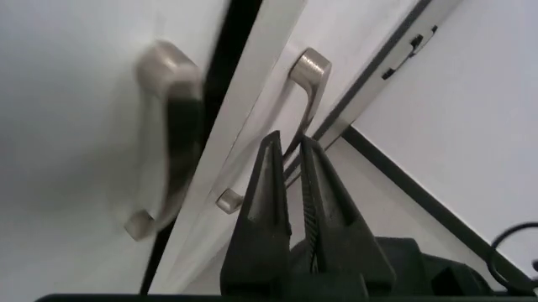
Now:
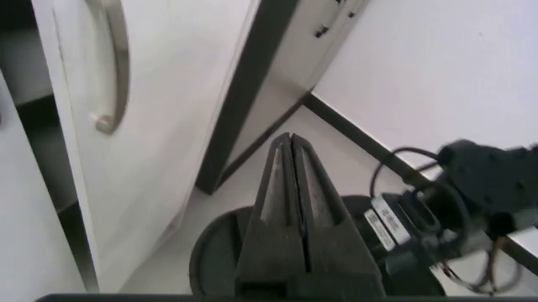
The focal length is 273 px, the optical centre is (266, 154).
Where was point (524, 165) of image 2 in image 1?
out of view
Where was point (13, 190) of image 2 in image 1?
[107, 265]
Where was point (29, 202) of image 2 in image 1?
[117, 273]
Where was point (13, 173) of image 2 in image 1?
[112, 249]
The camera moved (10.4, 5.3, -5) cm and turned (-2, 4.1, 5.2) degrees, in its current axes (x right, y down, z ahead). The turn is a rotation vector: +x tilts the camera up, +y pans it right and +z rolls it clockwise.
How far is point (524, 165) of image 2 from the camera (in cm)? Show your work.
Same point in image 1: out of view, so can't triangulate
Depth ≈ 19.9 cm
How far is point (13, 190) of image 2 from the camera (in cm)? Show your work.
Same point in image 1: (107, 265)
Lens distortion: small
Corrected for the turn = (107, 265) rotated by (2, -4.1, -5.2) degrees = (93, 274)
Disparity in y = 274 - 190 = 84 px
Pixels from centre = 274 - 154 = 120 px
Depth = (focal length * move down - pixels from centre * move ahead) / disparity = (273 * 5.3 - 120 * (-5)) / 84 = (1446.9 - (-600)) / 84 = 2046.9 / 84 = 24.4 cm
